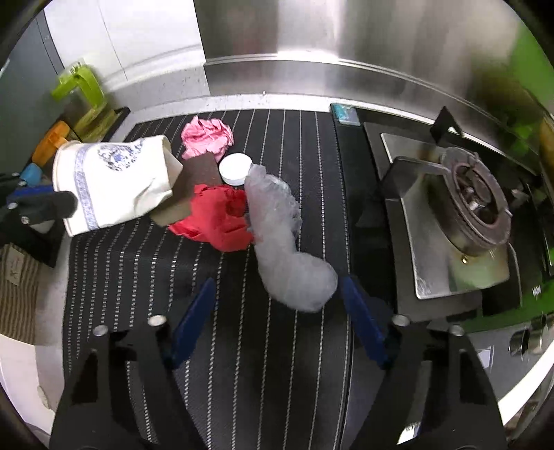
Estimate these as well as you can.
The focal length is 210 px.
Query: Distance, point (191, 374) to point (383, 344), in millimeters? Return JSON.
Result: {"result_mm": 143}
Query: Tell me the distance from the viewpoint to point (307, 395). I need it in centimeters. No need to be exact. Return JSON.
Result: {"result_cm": 12}
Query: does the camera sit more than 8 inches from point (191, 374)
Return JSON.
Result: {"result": false}
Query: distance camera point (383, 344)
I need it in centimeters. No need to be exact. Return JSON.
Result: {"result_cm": 6}
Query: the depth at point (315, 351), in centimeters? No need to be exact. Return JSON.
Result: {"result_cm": 14}
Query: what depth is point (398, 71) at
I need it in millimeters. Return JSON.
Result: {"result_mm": 211}
